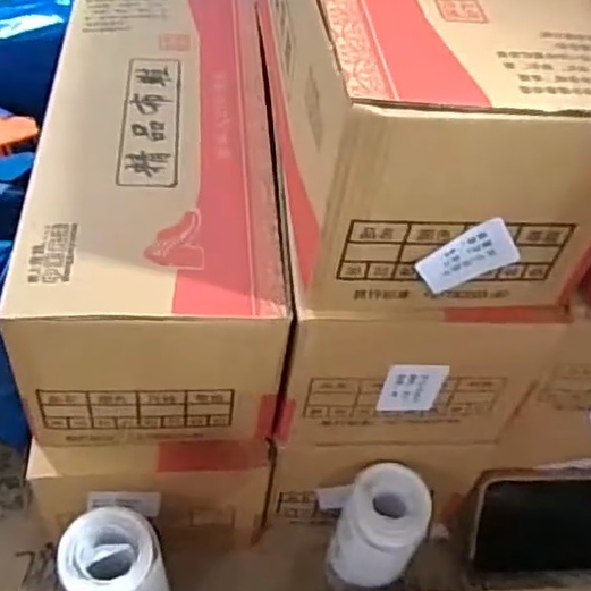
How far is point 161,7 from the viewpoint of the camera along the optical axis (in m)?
0.49

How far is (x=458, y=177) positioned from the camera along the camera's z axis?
277 mm

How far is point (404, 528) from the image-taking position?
39.8cm

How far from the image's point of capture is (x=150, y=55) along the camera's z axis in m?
0.45

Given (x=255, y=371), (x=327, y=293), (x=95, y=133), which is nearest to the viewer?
(x=327, y=293)

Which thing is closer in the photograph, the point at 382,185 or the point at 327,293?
the point at 382,185

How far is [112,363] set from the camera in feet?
1.10

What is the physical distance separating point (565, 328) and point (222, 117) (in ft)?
0.71

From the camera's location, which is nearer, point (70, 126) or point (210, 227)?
point (210, 227)

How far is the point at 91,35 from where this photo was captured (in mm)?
462

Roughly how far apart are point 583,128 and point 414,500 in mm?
228

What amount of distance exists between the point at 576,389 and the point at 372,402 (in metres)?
0.12

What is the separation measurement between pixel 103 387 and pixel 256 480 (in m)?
0.11

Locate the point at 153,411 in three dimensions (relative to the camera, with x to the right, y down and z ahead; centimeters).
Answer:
(-7.3, 5.9, 36.8)

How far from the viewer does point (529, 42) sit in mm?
285

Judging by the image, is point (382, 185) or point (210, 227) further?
point (210, 227)

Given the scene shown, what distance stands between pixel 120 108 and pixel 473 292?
0.742ft

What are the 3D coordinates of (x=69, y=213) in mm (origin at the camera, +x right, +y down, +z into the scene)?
(-112, -40, 351)

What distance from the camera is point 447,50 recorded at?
0.895ft

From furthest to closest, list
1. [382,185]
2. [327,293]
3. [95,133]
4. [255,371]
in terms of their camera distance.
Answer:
[95,133] > [255,371] > [327,293] > [382,185]

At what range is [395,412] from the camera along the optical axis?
0.39 m

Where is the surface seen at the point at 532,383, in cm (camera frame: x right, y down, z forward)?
(12.4, 4.6, 38.5)
